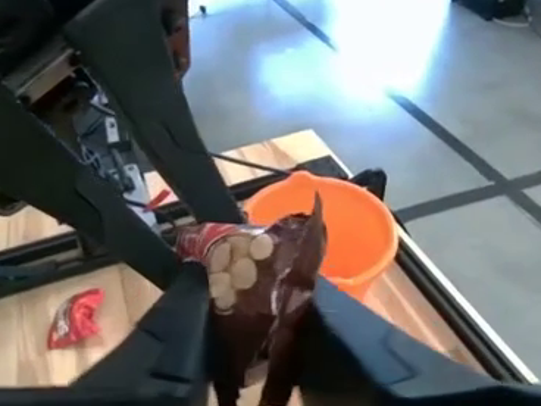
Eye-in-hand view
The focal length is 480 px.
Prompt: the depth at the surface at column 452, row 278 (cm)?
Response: Roughly 168.6 centimeters from the viewpoint.

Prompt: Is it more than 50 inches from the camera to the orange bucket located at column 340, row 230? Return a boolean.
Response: false

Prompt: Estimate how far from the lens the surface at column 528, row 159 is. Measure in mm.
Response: Its depth is about 2194 millimeters.

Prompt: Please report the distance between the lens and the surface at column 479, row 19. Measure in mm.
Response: Close to 3420 millimeters.

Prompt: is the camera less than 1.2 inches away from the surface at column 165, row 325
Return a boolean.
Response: false

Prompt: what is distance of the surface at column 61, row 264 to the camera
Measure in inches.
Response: Roughly 24.9 inches.

